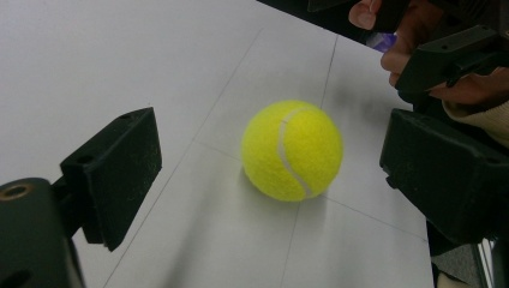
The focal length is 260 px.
- To pick up the tennis ball, how wide is it across? Report lengths in millimeters. No need to be exact.
= 61
- distance camera the tennis ball
Report lengths in millimeters. No need to be exact.
= 144
